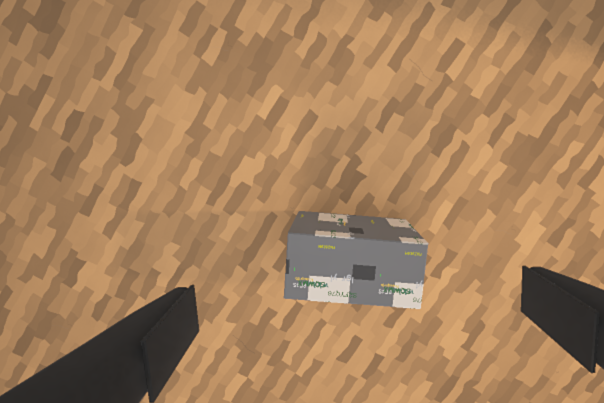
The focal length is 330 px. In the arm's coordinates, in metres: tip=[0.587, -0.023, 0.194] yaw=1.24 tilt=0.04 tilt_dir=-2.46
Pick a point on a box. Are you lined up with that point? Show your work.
Box: at (355, 260)
Going straight down, the gripper lands at: (343, 197)
Gap right in the image ≈ 0.005 m
Gap up in the image ≈ -0.032 m
Image right, in the arm's axes = (cos(yaw), sin(yaw)) = (cos(1.24), sin(1.24)) = (0.325, 0.946)
Image up, in the arm's axes = (-sin(yaw), cos(yaw)) = (-0.946, 0.325)
Move = gap right × image right + gap up × image up = 0.005 × (0.325, 0.946) + (-0.032) × (-0.946, 0.325) = (0.032, -0.006) m
Target = tip + move = (0.587, -0.023) + (0.032, -0.006) = (0.619, -0.029) m
Length of the move = √(0.032² + (-0.006)²) = 0.033 m
Lined up (within 0.02 m)? 0.033 ≥ 0.02, so no
